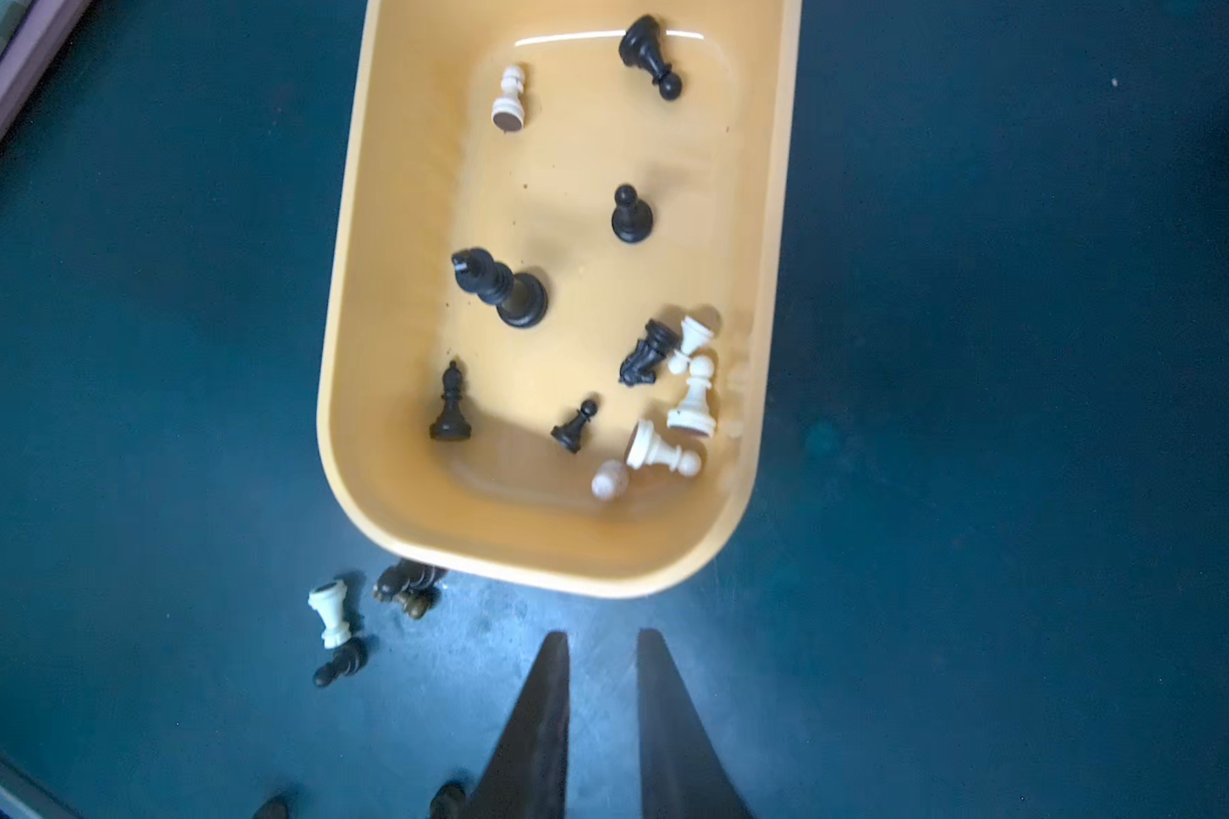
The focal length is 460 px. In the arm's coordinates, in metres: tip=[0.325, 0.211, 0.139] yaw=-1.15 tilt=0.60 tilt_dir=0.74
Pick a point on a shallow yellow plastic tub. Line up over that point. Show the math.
Shallow yellow plastic tub: at (485, 505)
Spot straight below the gripper: (625, 582)
Offset right in the picture ~ -0.071 m
Offset up in the picture ~ 0.017 m
Picture right, in the arm's axes = (cos(yaw), sin(yaw)) = (cos(-1.15), sin(-1.15)) = (0.408, -0.913)
Picture up, in the arm's axes = (-sin(yaw), cos(yaw)) = (0.913, 0.408)
Move = offset right * picture right + offset up * picture up = -0.071 * (0.408, -0.913) + 0.017 * (0.913, 0.408) = (-0.013, 0.072) m
New position = tip + move = (0.325, 0.211) + (-0.013, 0.072) = (0.312, 0.283) m
Distance to move = sqrt((-0.013)**2 + 0.072**2) = 0.073 m
Lined up already (within 0.02 m)? 0.073 >= 0.02, so no
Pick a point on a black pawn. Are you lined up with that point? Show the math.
Black pawn: at (632, 216)
Spot straight below the gripper: (625, 582)
Offset right in the picture ~ -0.003 m
Offset up in the picture ~ 0.140 m
Picture right, in the arm's axes = (cos(yaw), sin(yaw)) = (cos(-1.15), sin(-1.15)) = (0.408, -0.913)
Picture up, in the arm's axes = (-sin(yaw), cos(yaw)) = (0.913, 0.408)
Move = offset right * picture right + offset up * picture up = -0.003 * (0.408, -0.913) + 0.140 * (0.913, 0.408) = (0.127, 0.060) m
New position = tip + move = (0.325, 0.211) + (0.127, 0.060) = (0.452, 0.271) m
Distance to move = sqrt(0.127**2 + 0.060**2) = 0.140 m
Lined up (within 0.02 m)? 0.140 >= 0.02, so no
